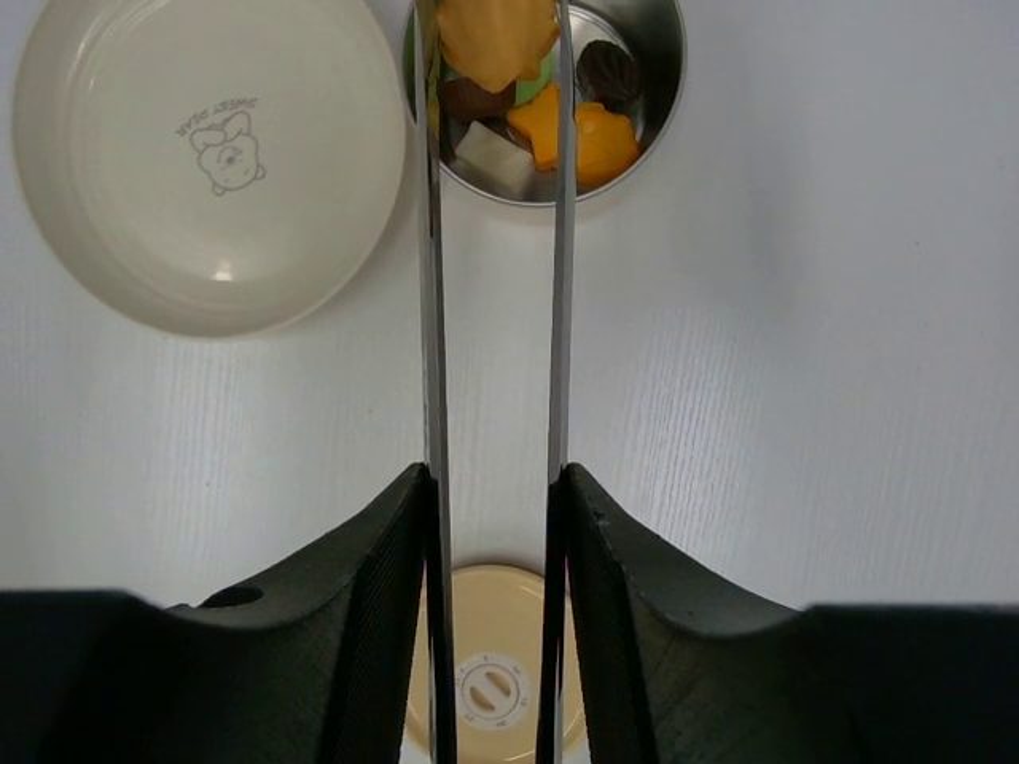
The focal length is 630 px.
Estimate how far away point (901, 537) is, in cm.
32.0
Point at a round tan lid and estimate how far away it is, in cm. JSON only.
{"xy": [497, 597], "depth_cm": 33.0}
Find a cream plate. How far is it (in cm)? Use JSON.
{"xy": [210, 150], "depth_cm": 31.8}
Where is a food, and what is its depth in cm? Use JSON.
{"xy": [610, 80], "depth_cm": 28.8}
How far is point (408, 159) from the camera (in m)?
0.31
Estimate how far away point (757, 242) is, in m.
0.31
